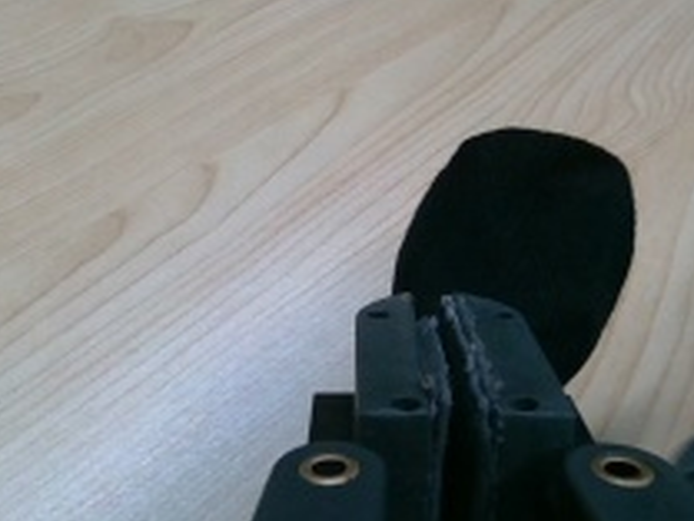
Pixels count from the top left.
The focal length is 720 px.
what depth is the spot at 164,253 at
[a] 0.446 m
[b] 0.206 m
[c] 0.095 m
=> [b]
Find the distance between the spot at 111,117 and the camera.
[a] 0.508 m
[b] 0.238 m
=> [b]
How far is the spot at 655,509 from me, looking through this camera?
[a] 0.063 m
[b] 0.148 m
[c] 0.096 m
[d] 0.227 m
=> [a]
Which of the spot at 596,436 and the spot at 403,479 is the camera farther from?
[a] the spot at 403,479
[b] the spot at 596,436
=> [b]
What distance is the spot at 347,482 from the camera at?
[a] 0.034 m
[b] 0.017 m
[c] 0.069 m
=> [c]
